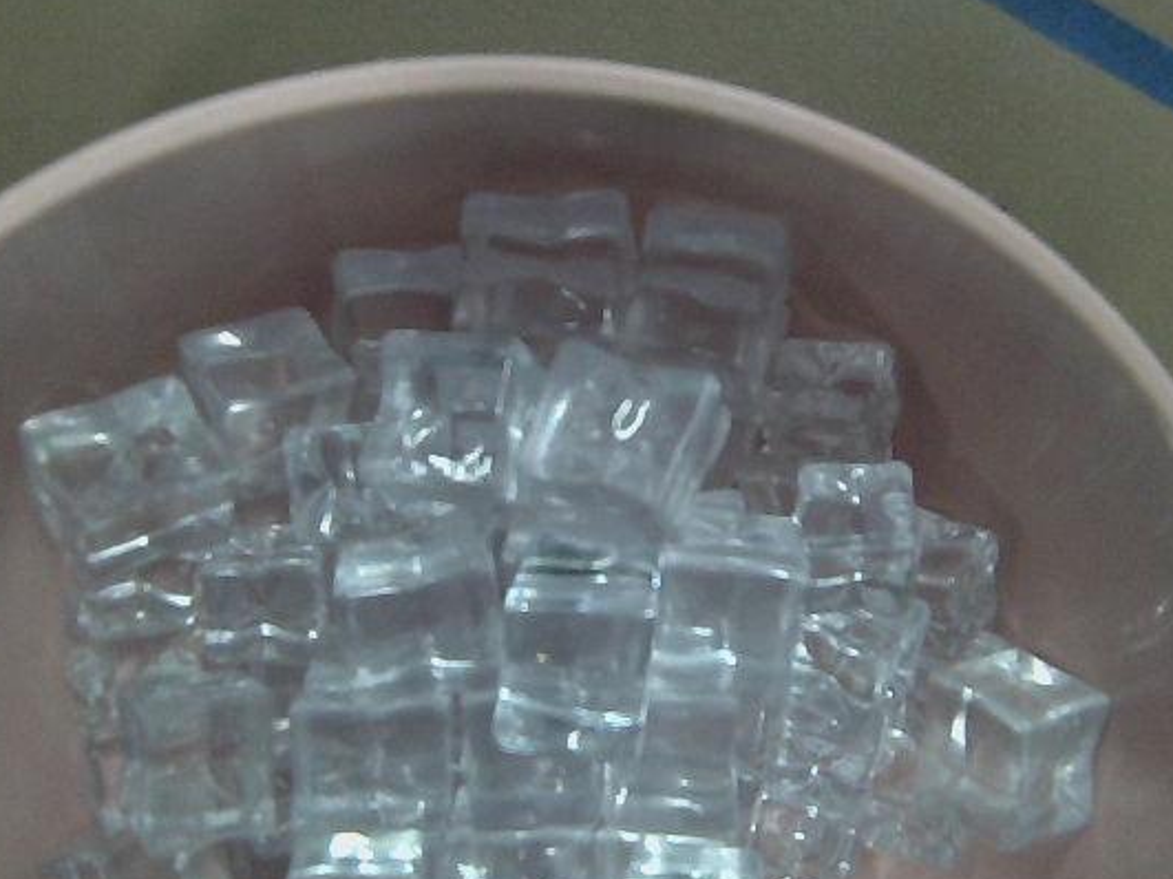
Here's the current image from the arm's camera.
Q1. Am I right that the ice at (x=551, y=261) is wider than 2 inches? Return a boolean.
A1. False

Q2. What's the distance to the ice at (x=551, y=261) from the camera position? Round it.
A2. About 6 inches.

